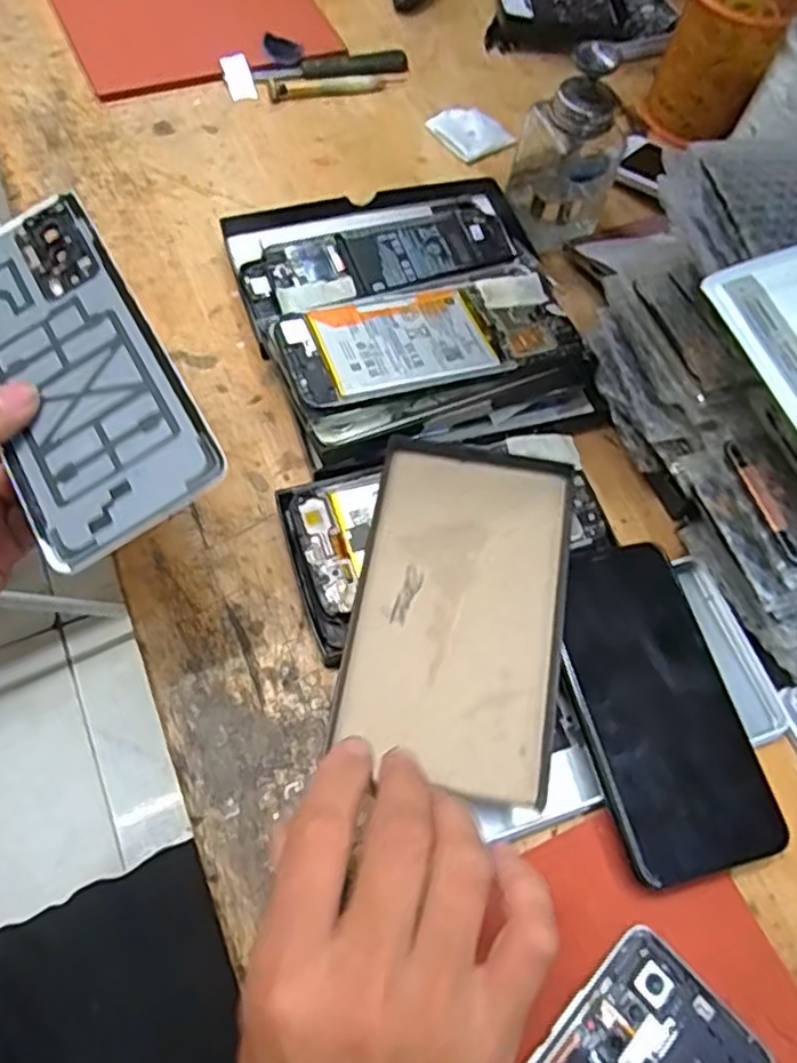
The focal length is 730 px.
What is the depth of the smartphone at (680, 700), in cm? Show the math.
Edges: (592, 552), (717, 874)
Physical size across the line of sight ≈ 16.3 cm
Apparent size = √((717 − 592)² + (874 − 552)²) = 345 px
Depth = focal length × physical size / apparent size = 730 × 16.3 / 345 = 34.5 cm
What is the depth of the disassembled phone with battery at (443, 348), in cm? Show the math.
Edges: (282, 369), (562, 309)
Physical size across the line of sight ≈ 16.1 cm
Apparent size = √((562 − 282)² + (369 − 309)²) = 286 px
Depth = focal length × physical size / apparent size = 730 × 16.1 / 286 = 41.1 cm
